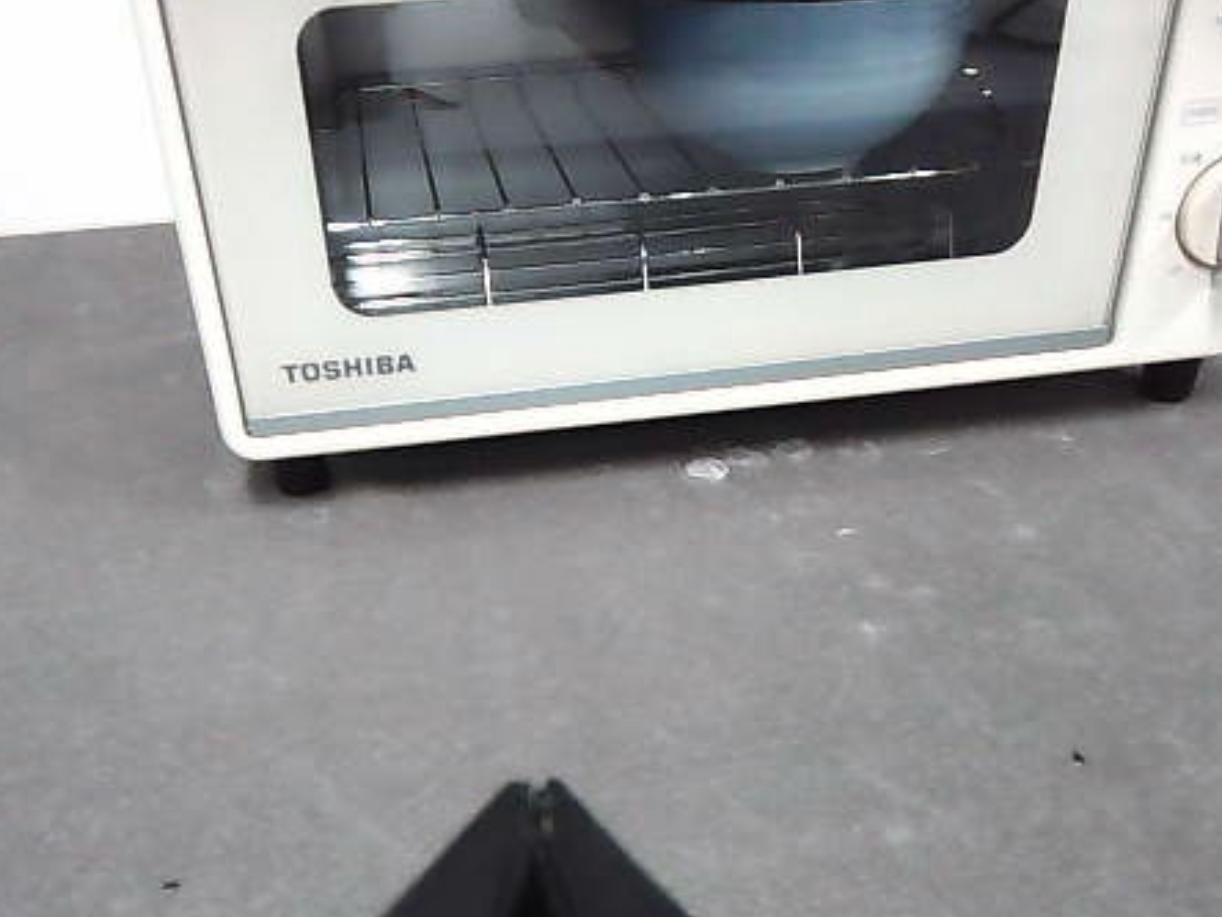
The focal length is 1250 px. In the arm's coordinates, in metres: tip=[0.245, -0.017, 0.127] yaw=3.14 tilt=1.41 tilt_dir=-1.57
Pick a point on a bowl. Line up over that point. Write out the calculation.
Bowl: pixel (794, 67)
Spot straight below the gripper: below the image
Error right in the image ≈ 0.076 m
Error up in the image ≈ 0.288 m
Image right, in the arm's axes = (cos(yaw), sin(yaw)) = (cos(3.14), sin(3.14)) = (-1.000, 0.002)
Image up, in the arm's axes = (-sin(yaw), cos(yaw)) = (-0.002, -1.000)
Move = error right × image right + error up × image up = 0.076 × (-1.000, 0.002) + 0.288 × (-0.002, -1.000) = (-0.077, -0.288) m
Goal = tip + move = (0.245, -0.017) + (-0.077, -0.288) = (0.168, -0.305) m
Distance to move = √((-0.077)² + (-0.288)²) = 0.298 m
Lined up already (within 0.02 m)? 0.298 ≥ 0.02, so no
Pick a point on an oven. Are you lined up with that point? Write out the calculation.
Oven: pixel (730, 320)
Spot straight below the gripper: below the image
Error right in the image ≈ 0.061 m
Error up in the image ≈ 0.293 m
Image right, in the arm's axes = (cos(yaw), sin(yaw)) = (cos(3.14), sin(3.14)) = (-1.000, 0.002)
Image up, in the arm's axes = (-sin(yaw), cos(yaw)) = (-0.002, -1.000)
Move = error right × image right + error up × image up = 0.061 × (-1.000, 0.002) + 0.293 × (-0.002, -1.000) = (-0.062, -0.293) m
Goal = tip + move = (0.245, -0.017) + (-0.062, -0.293) = (0.183, -0.310) m
Distance to move = √((-0.062)² + (-0.293)²) = 0.299 m
Lined up (within 0.02 m)? 0.299 ≥ 0.02, so no
